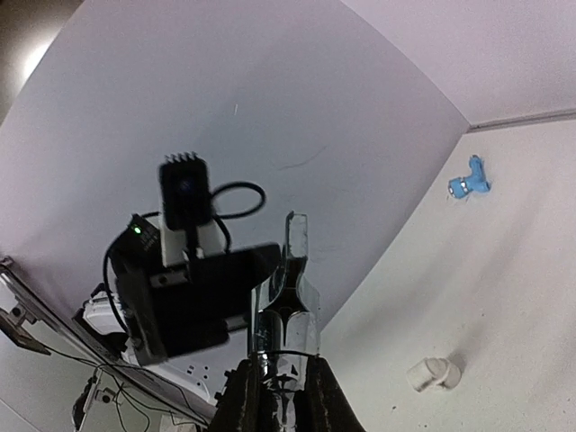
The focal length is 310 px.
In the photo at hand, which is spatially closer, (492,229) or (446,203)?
(492,229)

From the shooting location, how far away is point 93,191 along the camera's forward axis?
60.7 centimetres

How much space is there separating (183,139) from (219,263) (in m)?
0.47

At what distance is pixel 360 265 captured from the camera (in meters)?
0.70

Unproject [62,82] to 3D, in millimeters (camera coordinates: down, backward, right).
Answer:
(-318, -561, -519)

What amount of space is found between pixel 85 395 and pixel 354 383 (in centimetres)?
61.2

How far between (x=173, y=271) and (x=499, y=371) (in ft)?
1.19

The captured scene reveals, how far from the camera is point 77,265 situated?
623mm

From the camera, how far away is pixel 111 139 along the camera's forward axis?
1.961 feet

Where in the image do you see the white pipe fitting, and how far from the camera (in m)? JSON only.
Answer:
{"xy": [430, 372], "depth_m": 0.303}

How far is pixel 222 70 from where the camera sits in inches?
23.98

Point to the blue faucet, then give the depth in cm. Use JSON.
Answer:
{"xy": [468, 186], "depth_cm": 51.1}

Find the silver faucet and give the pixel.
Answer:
[290, 315]

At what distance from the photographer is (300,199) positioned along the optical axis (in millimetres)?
663

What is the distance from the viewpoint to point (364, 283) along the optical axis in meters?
0.67

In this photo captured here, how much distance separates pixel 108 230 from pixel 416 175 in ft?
2.37

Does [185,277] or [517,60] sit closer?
[185,277]

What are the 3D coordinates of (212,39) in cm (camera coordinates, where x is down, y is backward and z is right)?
(-39.0, -59.6, -15.1)

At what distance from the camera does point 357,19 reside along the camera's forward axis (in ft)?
2.06
